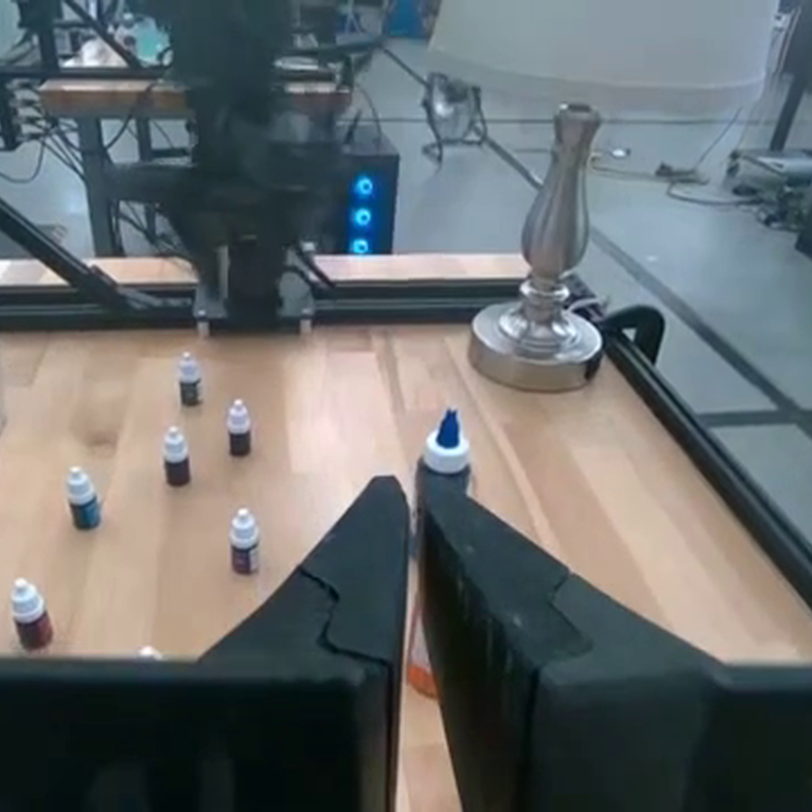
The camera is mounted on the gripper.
**Question:** Measured horizontally, which is nearer the left border of the photo: the small blue-tipped bottle seen at (x=443, y=452) or the tiny bottle seen at (x=28, y=605)? Return JSON.
**Answer:** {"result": "the tiny bottle"}

**Question:** Which side edge of the frame is the tiny bottle seen at (x=28, y=605) closest to: left or right? Return JSON.
**Answer:** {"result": "left"}

**Question:** If the gripper was sweeping rightward in the camera view to line up with the small blue-tipped bottle seen at (x=443, y=452) and stopped now, which describes its error, overshot or stopped short? Return JSON.
**Answer:** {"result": "stopped short"}

